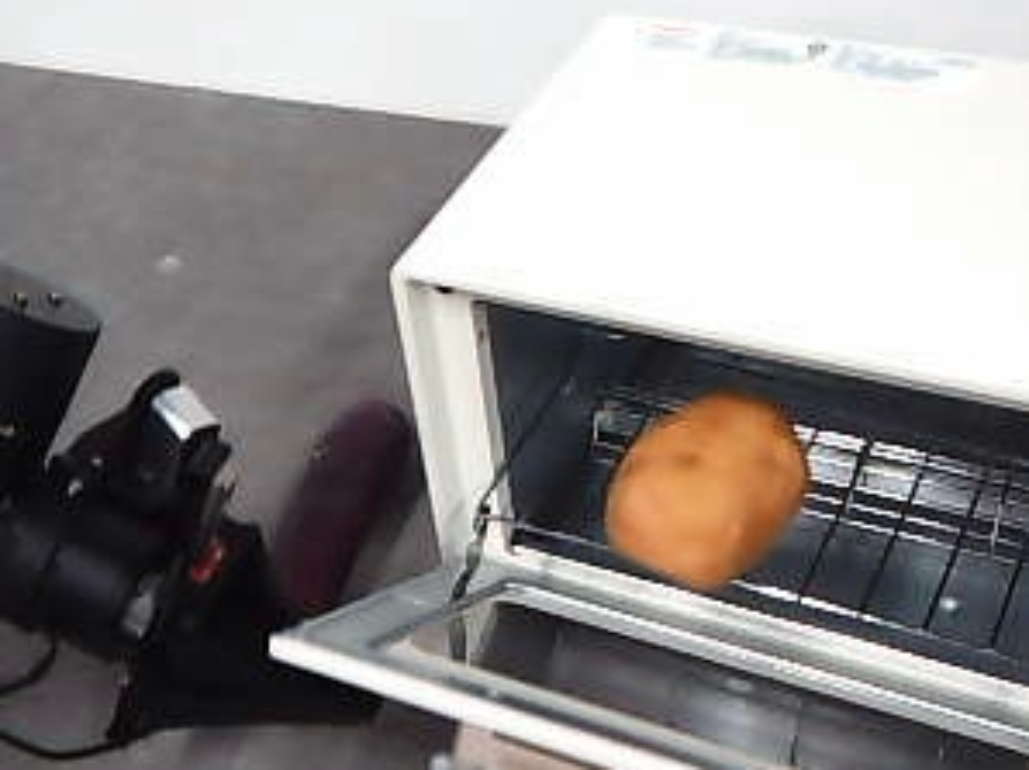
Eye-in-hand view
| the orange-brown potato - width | 6.7 centimetres. |
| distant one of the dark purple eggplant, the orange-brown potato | The dark purple eggplant. |
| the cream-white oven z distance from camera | 58.6 centimetres. |
